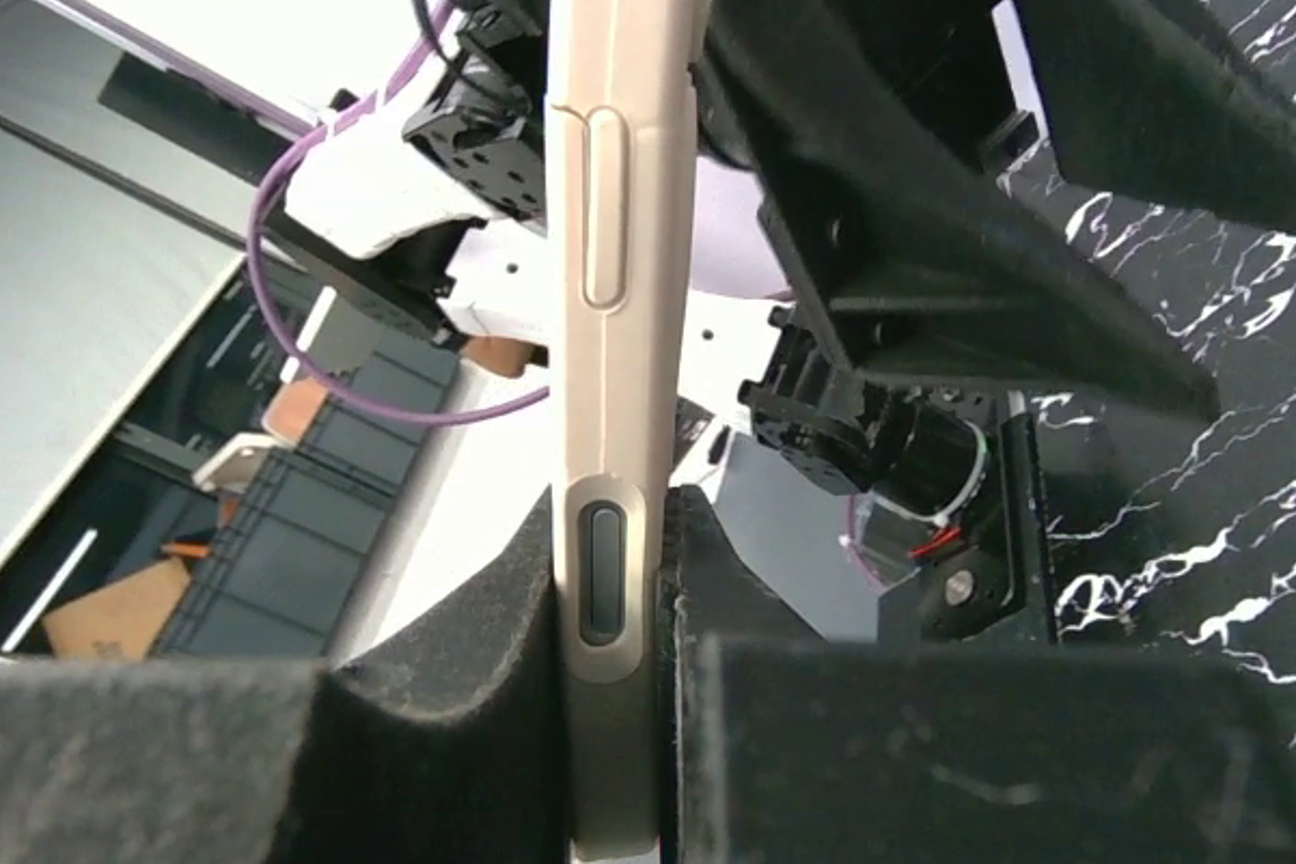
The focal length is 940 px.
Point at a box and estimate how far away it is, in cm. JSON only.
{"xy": [100, 628], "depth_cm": 214.4}
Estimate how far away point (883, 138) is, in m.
0.172
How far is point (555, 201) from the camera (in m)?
0.084
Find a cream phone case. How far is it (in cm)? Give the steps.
Pixel: (602, 488)
Edge pixels: (550, 356), (677, 363)
Apparent size = sqrt((677 - 550)^2 + (363 - 356)^2) = 127 px
Actual size ≈ 1.2 cm
Distance from the camera = focal length * actual size / apparent size = 940 * 1.2 / 127 = 8.9 cm
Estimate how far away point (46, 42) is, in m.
3.151
